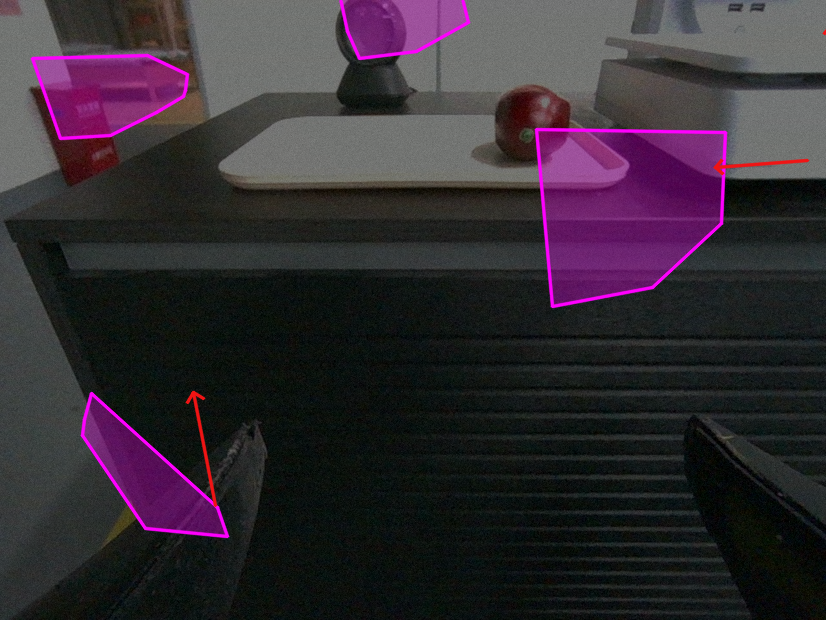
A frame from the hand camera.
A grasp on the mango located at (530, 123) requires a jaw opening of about 0.06 m.
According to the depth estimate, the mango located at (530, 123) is 0.40 m from the camera.
